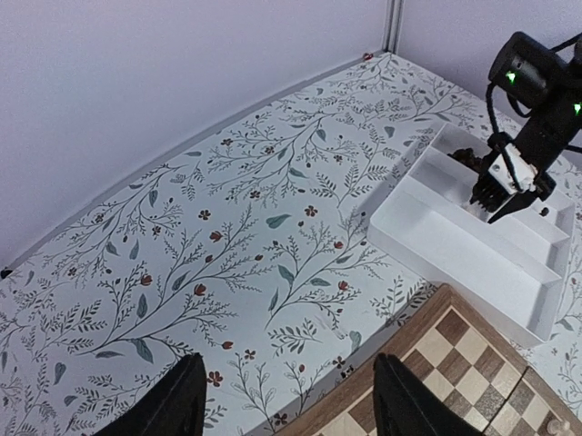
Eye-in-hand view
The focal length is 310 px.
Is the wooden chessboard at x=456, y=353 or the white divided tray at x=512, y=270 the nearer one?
the wooden chessboard
